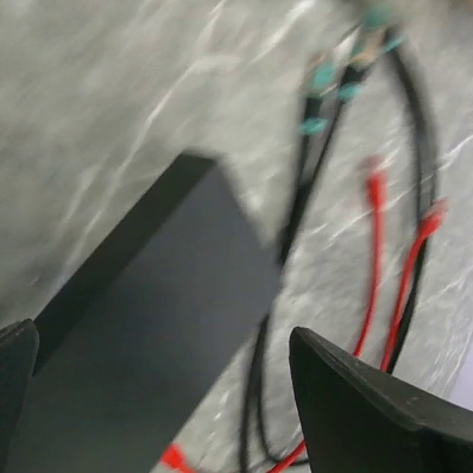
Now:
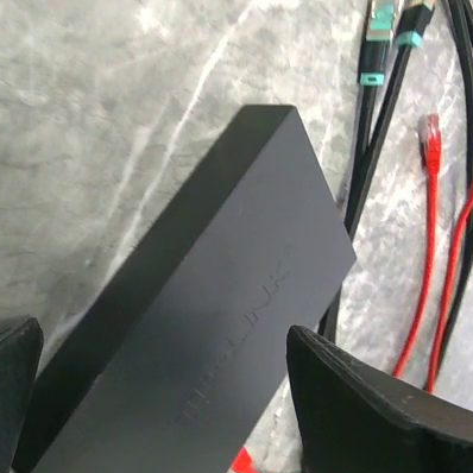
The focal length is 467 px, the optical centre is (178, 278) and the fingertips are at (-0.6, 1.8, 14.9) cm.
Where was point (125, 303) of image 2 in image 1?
[64, 317]
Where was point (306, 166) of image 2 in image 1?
[227, 210]
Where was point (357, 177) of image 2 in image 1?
[296, 210]
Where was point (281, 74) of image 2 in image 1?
[221, 123]
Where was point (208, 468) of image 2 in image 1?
[139, 460]
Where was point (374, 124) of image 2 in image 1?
[314, 165]
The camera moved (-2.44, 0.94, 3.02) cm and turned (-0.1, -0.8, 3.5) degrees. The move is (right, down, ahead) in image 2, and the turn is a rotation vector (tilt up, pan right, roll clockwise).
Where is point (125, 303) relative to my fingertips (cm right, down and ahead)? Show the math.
Match in image 1: (64, 317)
Lens distortion: small
With the camera's turn undone = (64, 317) rotated by (0.1, 0.8, -3.5) degrees = (73, 323)
Parallax in x = 73 − 125 = -52 px
Pixels from centre = 73 − 178 = -105 px
Depth = (focal length × move right − pixels from centre × move ahead) / parallax = (467 × (-2.44) − (-105) × 3.02) / (-52) = (-1139.48 − (-317.1)) / (-52) = -822.38 / (-52) = 15.8 cm
Right of the camera = (x − centre x) × depth / focal length = (125 − 178) × 15.8 / 467 = -1.8 cm
Down from the camera = (y − centre y) × depth / focal length = (303 − 278) × 15.8 / 467 = 0.8 cm
Offset = (right, down, depth) − fingertips = (-1.8, 0.8, 15.8) − (-0.6, 1.8, 14.9) = (-1.2, -1.0, 0.9) cm
Would the fingertips close on that exact spot? maybe
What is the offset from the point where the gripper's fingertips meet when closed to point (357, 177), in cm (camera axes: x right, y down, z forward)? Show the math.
Match in image 1: (296, 210)
Lens distortion: small
With the camera's turn undone = (296, 210) rotated by (0.1, 0.8, -3.5) degrees = (299, 202)
Parallax in x = 299 − 357 = -58 px
Pixels from centre = 299 − 178 = 121 px
Depth = (focal length × move right − pixels from centre × move ahead) / parallax = (467 × (-2.44) − 121 × 3.02) / (-58) = (-1139.48 − 365.42) / (-58) = -1504.9 / (-58) = 25.9 cm
Right of the camera = (x − centre x) × depth / focal length = (357 − 178) × 25.9 / 467 = 9.9 cm
Down from the camera = (y − centre y) × depth / focal length = (177 − 278) × 25.9 / 467 = -5.6 cm
Offset = (right, down, depth) − fingertips = (9.9, -5.6, 25.9) − (-0.6, 1.8, 14.9) = (10.5, -7.4, 11.0) cm
Would the fingertips close on that exact spot? no
